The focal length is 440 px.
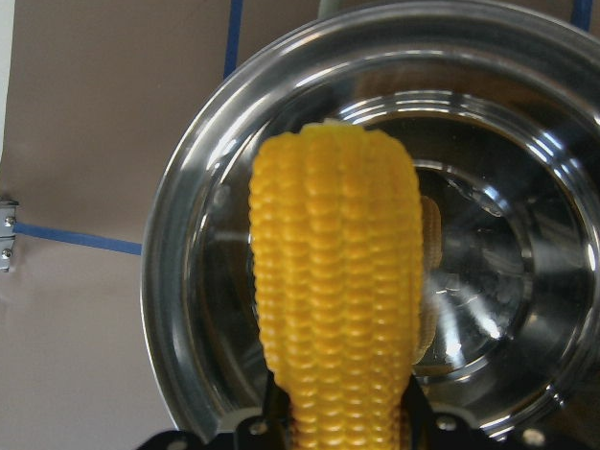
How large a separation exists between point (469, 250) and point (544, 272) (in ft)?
0.14

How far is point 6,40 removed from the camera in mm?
415

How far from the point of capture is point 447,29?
174mm

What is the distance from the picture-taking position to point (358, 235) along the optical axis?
11.6 cm

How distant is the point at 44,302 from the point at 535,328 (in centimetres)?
40.6

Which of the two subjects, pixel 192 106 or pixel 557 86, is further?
pixel 192 106

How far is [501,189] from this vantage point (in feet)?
0.81

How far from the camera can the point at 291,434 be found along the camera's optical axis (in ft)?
0.42

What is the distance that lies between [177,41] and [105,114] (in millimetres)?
90

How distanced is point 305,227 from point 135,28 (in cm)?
33.1

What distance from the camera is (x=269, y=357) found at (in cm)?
12.6

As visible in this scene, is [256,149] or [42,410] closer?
[256,149]

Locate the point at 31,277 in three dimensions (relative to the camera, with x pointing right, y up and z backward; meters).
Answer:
(-0.252, -0.050, -0.418)

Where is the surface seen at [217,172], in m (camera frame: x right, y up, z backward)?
(-0.040, 0.026, -0.216)

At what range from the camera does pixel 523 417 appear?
0.24m

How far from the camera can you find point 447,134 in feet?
0.79

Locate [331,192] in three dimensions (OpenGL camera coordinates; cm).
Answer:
(0.8, 0.8, -11.4)

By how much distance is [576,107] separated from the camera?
0.576 ft

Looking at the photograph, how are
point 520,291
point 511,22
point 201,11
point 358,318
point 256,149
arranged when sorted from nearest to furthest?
1. point 358,318
2. point 511,22
3. point 256,149
4. point 520,291
5. point 201,11

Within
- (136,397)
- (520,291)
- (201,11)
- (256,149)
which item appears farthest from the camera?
(136,397)

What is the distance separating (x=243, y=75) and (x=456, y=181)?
0.14 metres

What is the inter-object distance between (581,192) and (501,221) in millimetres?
44

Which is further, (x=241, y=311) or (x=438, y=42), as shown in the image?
(x=241, y=311)
